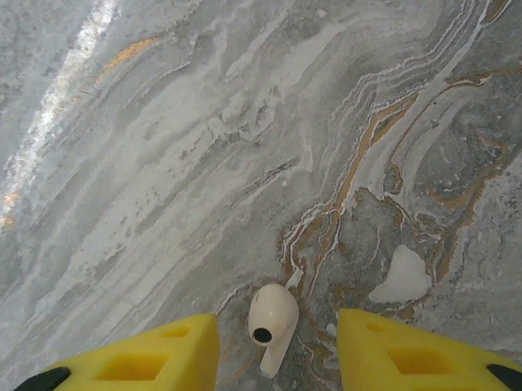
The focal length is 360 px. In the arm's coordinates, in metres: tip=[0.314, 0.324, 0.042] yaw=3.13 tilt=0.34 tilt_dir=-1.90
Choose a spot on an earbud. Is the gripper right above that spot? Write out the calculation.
Earbud: pixel (271, 324)
Where the gripper would land: (273, 307)
Gap right in the picture ≈ -0.001 m
Gap up in the picture ≈ -0.004 m
Picture right, in the arm's axes = (cos(yaw), sin(yaw)) = (cos(3.13), sin(3.13)) = (-1.000, 0.012)
Picture up, in the arm's axes = (-sin(yaw), cos(yaw)) = (-0.012, -1.000)
Move = gap right * picture right + gap up * picture up = -0.001 * (-1.000, 0.012) + (-0.004) * (-0.012, -1.000) = (0.001, 0.004) m
Goal = tip + move = (0.314, 0.324) + (0.001, 0.004) = (0.315, 0.328) m
Distance to move = sqrt(0.001^2 + 0.004^2) = 0.004 m
Lined up (within 0.02 m)? 0.004 < 0.02, so yes
